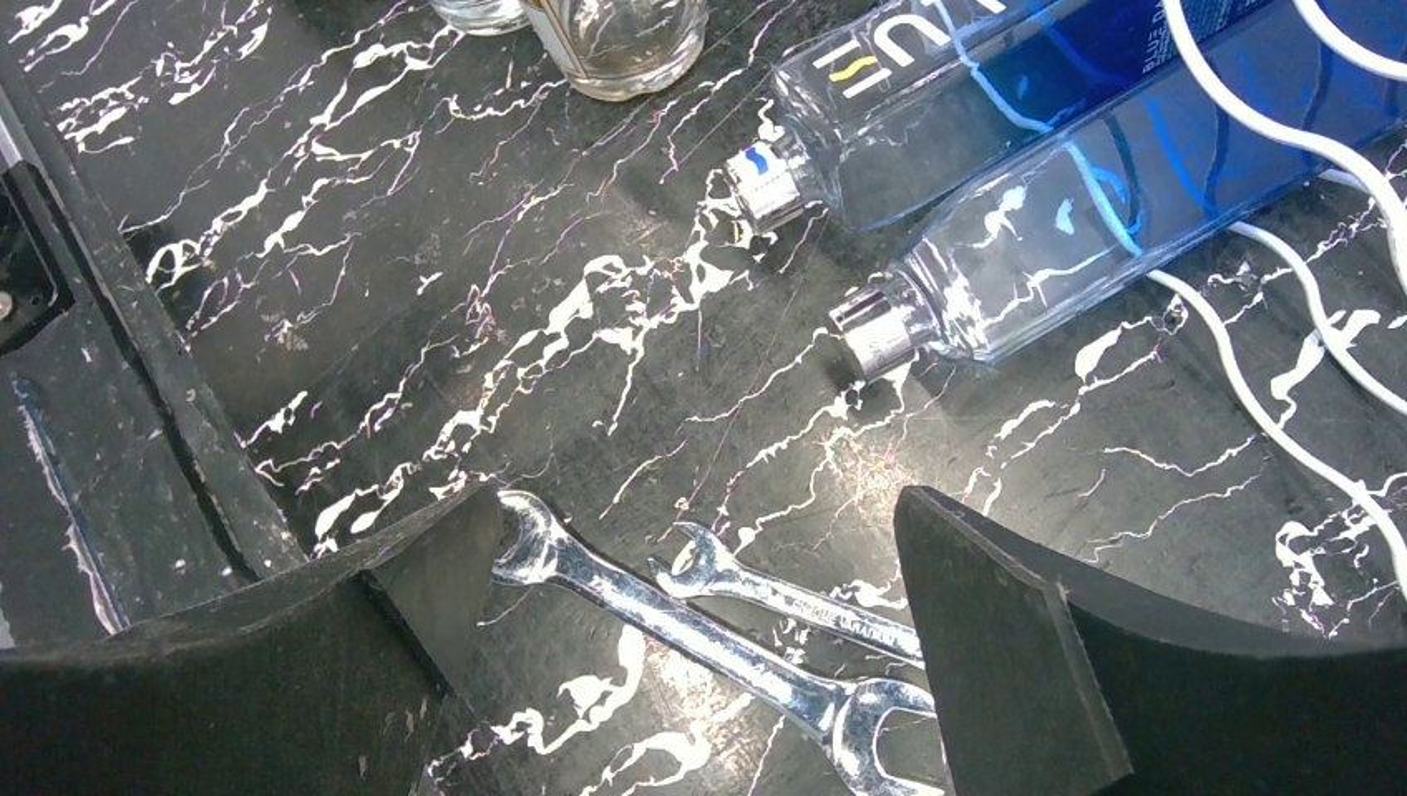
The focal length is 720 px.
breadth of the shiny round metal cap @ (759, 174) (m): 0.02
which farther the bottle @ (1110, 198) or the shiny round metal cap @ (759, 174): shiny round metal cap
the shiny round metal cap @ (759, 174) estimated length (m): 0.03
